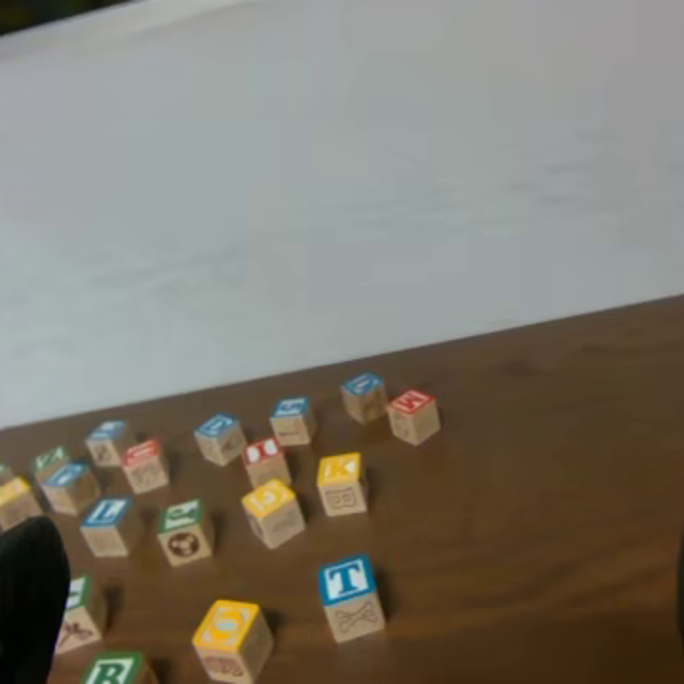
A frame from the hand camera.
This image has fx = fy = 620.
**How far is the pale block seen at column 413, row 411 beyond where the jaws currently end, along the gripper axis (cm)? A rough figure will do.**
I'd say 35 cm.

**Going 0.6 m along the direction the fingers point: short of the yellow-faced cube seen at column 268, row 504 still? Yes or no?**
no

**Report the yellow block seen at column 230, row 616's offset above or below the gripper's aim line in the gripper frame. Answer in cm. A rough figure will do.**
The up/down move of the end effector in its own frame that lines it up with the yellow block seen at column 230, row 616 is 21 cm down.

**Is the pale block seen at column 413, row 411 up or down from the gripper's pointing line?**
For pointing at the pale block seen at column 413, row 411, the required vertical shift in the tool frame is down.

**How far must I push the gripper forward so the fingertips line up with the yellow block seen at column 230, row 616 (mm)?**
About 175 mm.

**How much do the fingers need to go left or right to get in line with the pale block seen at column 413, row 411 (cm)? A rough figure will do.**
Around 4 cm to the right.

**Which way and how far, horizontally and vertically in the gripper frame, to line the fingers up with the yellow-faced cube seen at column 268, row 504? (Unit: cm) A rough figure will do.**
Move the gripper 7 cm to the left and 21 cm down.

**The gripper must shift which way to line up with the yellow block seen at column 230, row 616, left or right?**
Easy: left.

